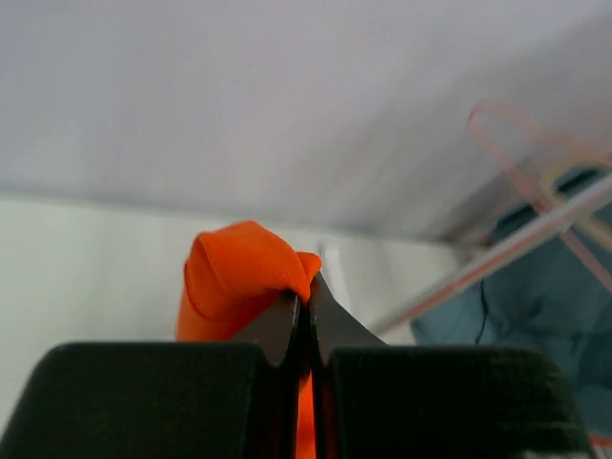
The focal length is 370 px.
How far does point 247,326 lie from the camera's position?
0.291 feet

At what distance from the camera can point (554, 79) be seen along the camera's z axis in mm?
535

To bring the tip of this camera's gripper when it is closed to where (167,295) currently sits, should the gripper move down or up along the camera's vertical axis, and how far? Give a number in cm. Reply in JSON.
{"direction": "down", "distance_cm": 7.6}

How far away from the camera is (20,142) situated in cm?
48.8

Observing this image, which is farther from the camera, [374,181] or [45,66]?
[374,181]

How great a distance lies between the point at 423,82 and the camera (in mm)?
504

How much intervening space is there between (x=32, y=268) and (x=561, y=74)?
793mm

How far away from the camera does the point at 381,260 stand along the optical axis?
75.3 cm

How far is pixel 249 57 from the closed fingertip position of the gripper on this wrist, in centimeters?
37.3

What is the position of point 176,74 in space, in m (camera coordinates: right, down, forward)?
(-0.158, -0.189, 0.442)

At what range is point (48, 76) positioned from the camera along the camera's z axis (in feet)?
1.386

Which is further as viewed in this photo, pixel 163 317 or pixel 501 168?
pixel 501 168

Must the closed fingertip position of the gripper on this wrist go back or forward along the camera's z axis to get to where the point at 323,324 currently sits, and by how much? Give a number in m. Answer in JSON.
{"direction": "back", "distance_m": 0.059}

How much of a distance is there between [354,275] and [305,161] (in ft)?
0.796

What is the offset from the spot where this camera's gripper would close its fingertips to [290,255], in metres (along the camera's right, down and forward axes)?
(-0.005, -0.009, -0.017)

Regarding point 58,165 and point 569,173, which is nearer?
point 58,165

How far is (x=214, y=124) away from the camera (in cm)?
51.2

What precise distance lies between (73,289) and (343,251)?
17.86 inches

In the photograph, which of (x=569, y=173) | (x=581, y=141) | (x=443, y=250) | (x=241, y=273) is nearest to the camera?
(x=241, y=273)

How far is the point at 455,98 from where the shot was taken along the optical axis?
21.07 inches

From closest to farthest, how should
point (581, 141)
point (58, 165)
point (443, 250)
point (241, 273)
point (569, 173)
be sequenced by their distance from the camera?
point (241, 273) < point (58, 165) < point (569, 173) < point (581, 141) < point (443, 250)

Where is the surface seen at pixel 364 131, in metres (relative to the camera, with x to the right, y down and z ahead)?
(0.084, -0.152, 0.563)

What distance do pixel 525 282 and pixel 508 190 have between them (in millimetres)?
186

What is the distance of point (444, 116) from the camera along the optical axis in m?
0.562

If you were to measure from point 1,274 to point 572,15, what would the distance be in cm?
80.2

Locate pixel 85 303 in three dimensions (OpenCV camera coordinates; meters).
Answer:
(-0.308, 0.098, 0.510)

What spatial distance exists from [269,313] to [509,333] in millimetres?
781
